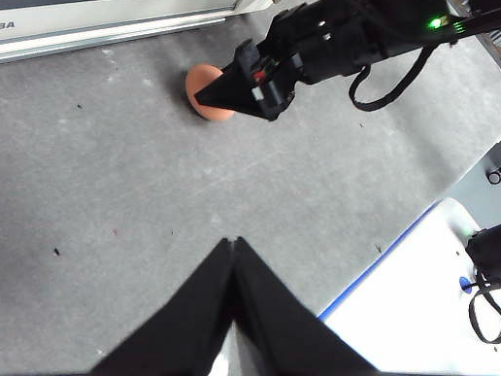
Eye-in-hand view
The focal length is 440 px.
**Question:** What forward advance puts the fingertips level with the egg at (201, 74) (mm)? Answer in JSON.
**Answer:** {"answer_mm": 304}

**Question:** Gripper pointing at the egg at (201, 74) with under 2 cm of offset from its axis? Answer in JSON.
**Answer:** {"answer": false}

